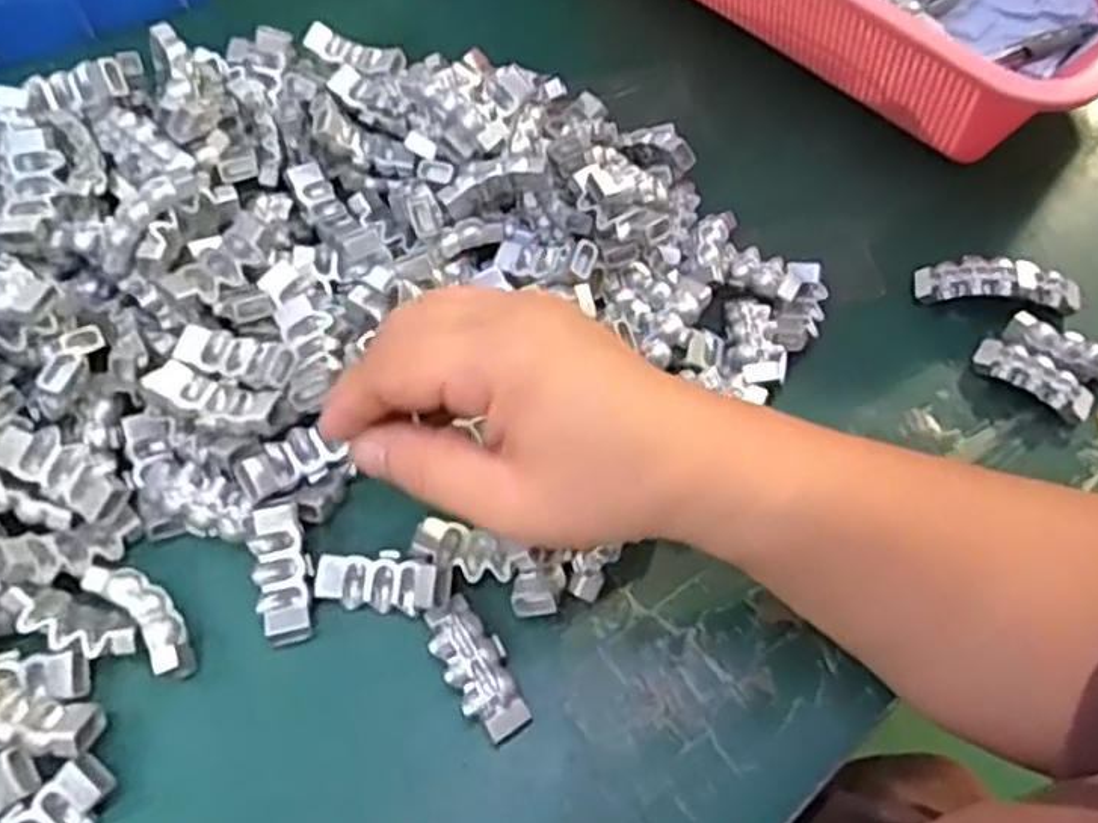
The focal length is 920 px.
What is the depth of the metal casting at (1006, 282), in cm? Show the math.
Edges: (912, 277), (1079, 289)
Actual size ≈ 7.4 cm
Size in pixels = √((1079 - 912)² + (289 - 277)²) = 167 px
Distance from the camera = focal length · actual size / size in pixels = 920 · 7.4 / 167 = 40.8 cm
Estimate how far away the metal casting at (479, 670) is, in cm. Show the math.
Edges: (442, 605), (513, 736)
Actual size ≈ 5.0 cm
Size in pixels = √((513 - 442)² + (736 - 605)²) = 149 px
Distance from the camera = focal length · actual size / size in pixels = 920 · 5.0 / 149 = 30.9 cm
